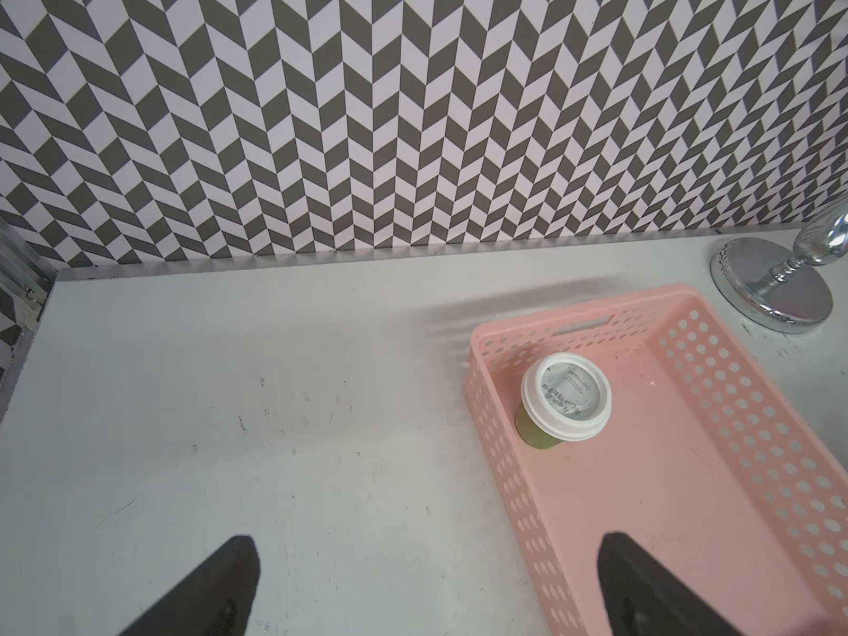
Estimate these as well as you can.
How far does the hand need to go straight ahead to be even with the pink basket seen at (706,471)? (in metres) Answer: Around 0.197 m
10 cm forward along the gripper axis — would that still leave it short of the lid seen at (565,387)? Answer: Yes
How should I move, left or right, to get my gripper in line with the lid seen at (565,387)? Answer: Right
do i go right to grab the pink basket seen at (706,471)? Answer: Yes
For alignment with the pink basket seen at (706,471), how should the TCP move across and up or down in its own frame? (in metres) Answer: Right by 0.297 m and down by 0.181 m
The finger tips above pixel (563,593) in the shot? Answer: Yes
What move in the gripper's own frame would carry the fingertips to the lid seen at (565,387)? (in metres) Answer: Right by 0.134 m, down by 0.084 m and forward by 0.191 m
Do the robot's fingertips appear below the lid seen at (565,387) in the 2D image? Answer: Yes
